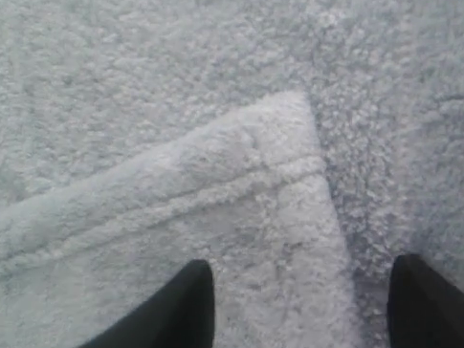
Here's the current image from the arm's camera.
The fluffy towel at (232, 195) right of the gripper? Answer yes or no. no
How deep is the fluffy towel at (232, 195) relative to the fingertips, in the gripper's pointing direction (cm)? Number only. 1.8
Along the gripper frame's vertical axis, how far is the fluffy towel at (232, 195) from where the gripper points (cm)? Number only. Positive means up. 2.5
